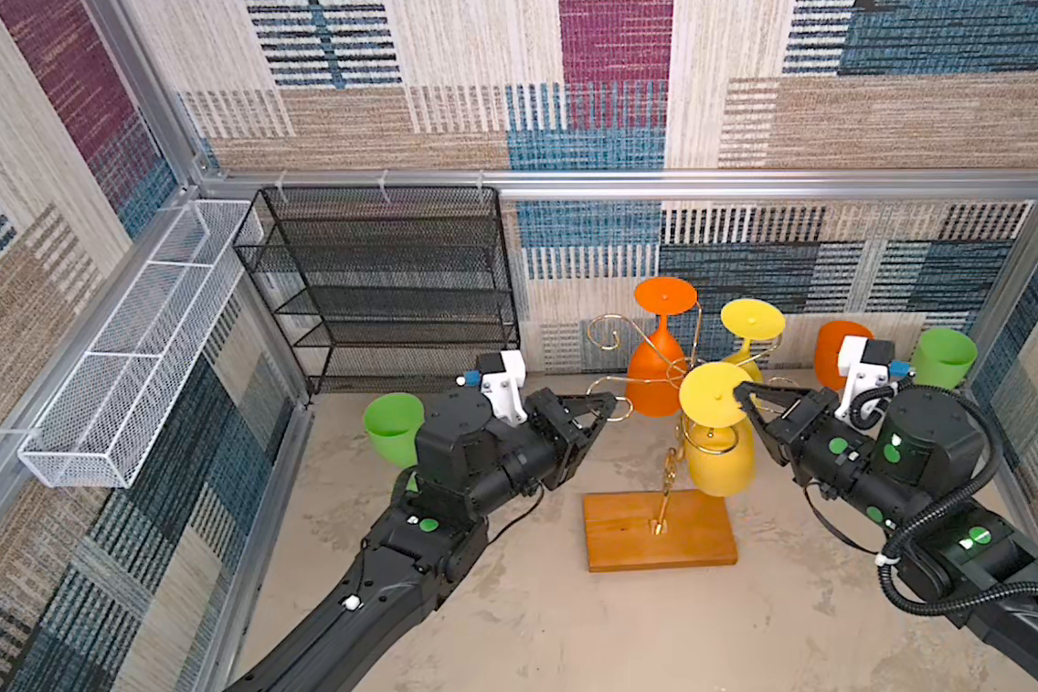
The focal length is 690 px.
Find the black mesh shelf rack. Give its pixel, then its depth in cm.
(364, 280), 111.5 cm
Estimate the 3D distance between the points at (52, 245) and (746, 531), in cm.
91.1
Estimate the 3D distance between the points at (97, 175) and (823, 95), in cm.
88.3
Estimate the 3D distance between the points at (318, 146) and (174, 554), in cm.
57.1
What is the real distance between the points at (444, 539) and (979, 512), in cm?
43.0
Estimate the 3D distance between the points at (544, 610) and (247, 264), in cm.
59.9
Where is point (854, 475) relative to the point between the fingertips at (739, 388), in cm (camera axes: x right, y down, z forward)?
8.2, 8.4, -9.5
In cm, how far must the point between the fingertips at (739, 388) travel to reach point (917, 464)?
21.2
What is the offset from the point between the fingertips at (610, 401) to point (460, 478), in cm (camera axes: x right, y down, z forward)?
-12.5, 7.4, -15.9
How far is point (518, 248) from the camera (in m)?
1.081
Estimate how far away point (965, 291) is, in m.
1.169
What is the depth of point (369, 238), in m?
1.049
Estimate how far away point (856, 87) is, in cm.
89.8
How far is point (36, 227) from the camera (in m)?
0.695
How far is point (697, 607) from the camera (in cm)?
95.7
